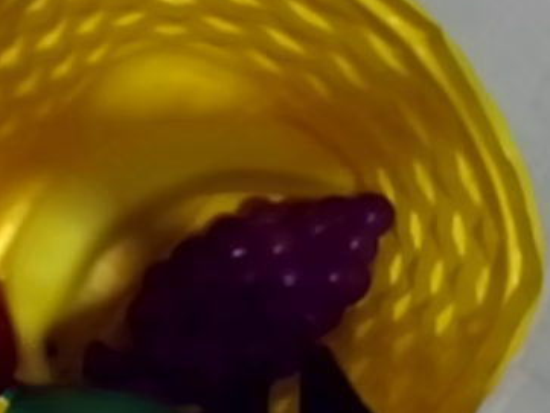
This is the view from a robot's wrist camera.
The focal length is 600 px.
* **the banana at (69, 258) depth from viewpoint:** 209 mm
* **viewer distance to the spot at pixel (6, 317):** 193 mm
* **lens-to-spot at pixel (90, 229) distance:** 213 mm
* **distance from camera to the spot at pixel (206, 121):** 230 mm
